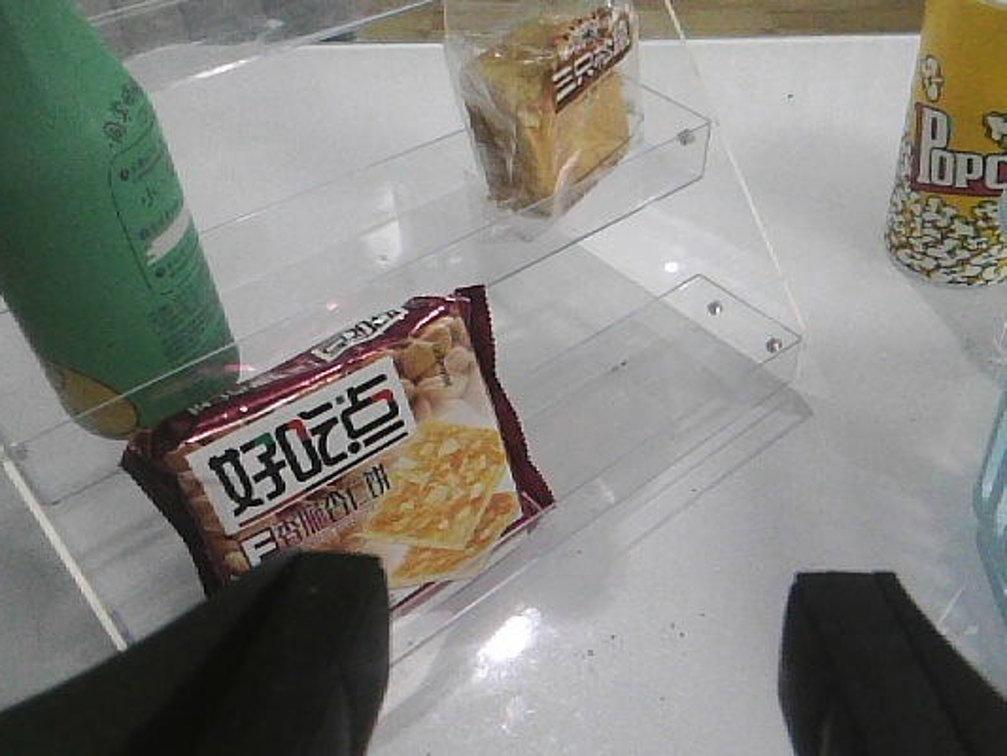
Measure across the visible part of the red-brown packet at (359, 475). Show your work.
Actual size ≈ 13.7 cm
Endpoints: (192, 559), (508, 401)
Apparent size = √((508 - 192)² + (559 - 401)²) = 353 px
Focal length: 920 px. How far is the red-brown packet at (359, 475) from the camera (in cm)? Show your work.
Depth = focal length · actual size / apparent size = 920 · 13.7 / 353 = 35.7 cm
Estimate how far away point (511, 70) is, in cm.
40.0
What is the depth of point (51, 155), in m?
0.27
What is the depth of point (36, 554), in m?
0.43
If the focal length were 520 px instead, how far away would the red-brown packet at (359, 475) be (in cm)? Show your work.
Depth = focal length · actual size / apparent size = 520 · 13.7 / 353 = 20.2 cm
